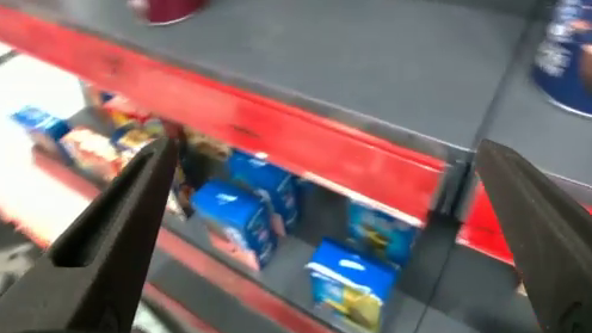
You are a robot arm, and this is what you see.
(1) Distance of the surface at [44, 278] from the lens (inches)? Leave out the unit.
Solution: 2.8
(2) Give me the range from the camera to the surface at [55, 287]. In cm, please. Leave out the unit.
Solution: 7.0
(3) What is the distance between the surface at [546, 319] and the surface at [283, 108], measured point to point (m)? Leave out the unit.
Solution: 0.184
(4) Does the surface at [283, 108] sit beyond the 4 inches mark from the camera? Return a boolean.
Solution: True
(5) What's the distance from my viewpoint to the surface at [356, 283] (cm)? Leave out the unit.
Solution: 46.4
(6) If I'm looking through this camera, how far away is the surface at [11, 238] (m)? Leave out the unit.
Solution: 0.400
